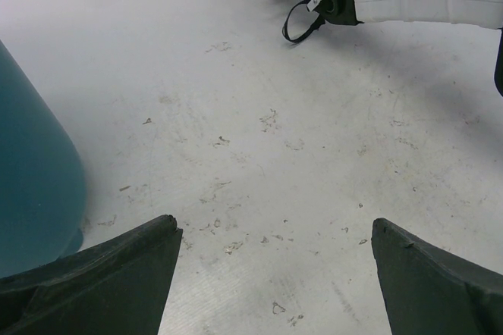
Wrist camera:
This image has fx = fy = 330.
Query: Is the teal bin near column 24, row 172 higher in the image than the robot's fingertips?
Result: yes
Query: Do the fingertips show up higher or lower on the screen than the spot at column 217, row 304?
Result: higher
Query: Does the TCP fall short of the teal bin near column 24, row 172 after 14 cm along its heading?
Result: no
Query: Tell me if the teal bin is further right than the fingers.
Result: no
